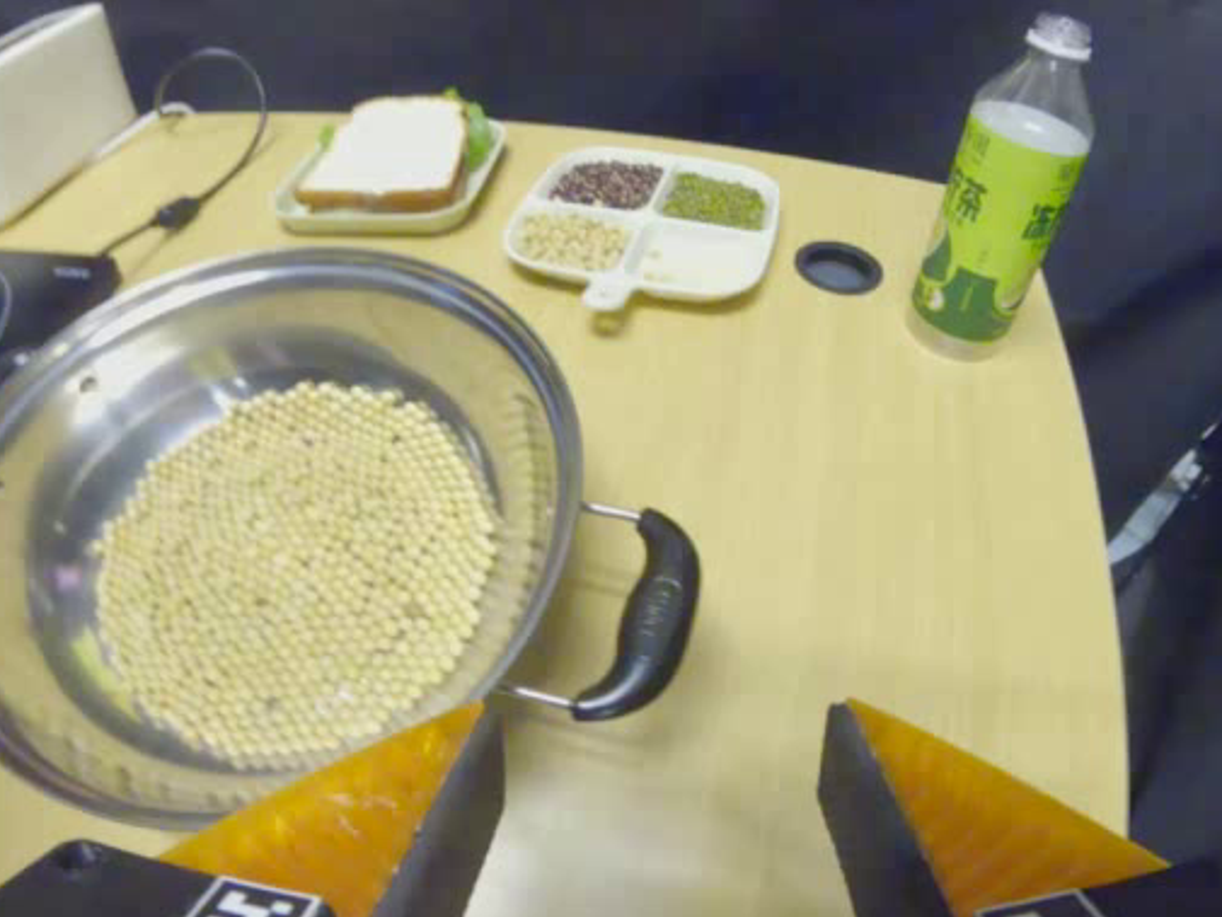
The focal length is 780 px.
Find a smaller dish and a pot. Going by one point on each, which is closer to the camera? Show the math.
Smaller dish: at (603, 238), depth ≈ 46.5 cm
Pot: at (291, 315), depth ≈ 32.4 cm
Comparison: 32.4 < 46.5
Answer: pot
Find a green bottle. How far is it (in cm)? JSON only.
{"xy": [1022, 146], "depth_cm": 31.4}
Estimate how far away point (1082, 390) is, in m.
0.819
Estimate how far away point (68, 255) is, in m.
0.363
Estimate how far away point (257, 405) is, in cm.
32.9
